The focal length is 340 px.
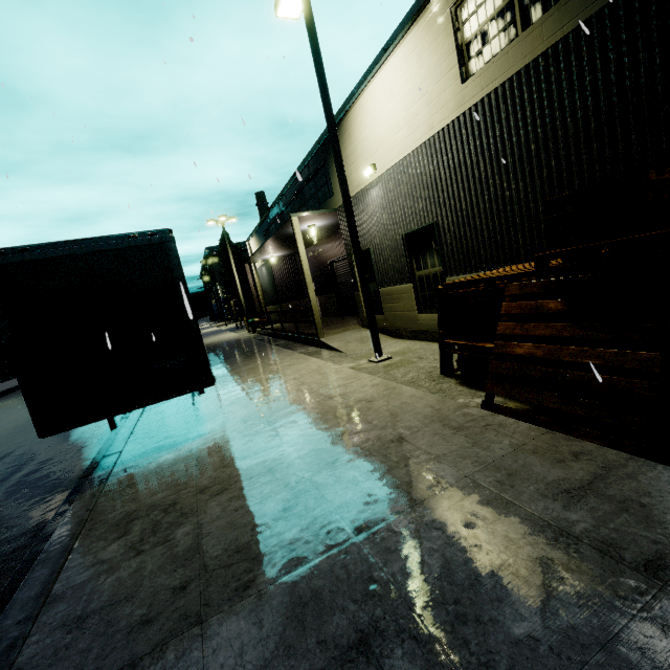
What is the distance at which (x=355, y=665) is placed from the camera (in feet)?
6.17

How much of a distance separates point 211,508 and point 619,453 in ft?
13.6

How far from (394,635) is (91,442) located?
28.7 feet

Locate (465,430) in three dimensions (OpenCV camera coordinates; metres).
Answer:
(1.62, 1.19, 4.15)

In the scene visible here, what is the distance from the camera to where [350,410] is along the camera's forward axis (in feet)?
18.5

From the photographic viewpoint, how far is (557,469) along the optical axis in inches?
122

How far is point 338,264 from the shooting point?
20062mm

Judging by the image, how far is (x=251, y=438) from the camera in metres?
5.43

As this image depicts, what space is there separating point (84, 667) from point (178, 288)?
4841 millimetres

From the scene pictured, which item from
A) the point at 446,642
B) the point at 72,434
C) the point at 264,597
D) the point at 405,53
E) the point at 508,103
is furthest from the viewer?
the point at 72,434

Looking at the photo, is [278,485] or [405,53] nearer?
[278,485]

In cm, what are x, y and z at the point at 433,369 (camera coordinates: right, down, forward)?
(226, 78, 766)

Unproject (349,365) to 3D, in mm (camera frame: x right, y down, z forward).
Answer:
(410, 896, 9719)

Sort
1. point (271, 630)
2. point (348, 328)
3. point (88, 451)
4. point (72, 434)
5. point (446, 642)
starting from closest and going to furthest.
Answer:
1. point (446, 642)
2. point (271, 630)
3. point (88, 451)
4. point (72, 434)
5. point (348, 328)

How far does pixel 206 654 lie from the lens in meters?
2.12

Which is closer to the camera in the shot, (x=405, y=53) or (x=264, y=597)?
(x=264, y=597)

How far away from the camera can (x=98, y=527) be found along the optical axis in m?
3.85

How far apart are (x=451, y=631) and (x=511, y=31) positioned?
8.81m

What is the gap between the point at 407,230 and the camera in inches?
394

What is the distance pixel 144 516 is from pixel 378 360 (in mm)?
6541

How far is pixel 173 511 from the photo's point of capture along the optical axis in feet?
12.6

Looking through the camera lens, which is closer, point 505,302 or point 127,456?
point 505,302

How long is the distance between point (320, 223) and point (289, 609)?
49.1ft
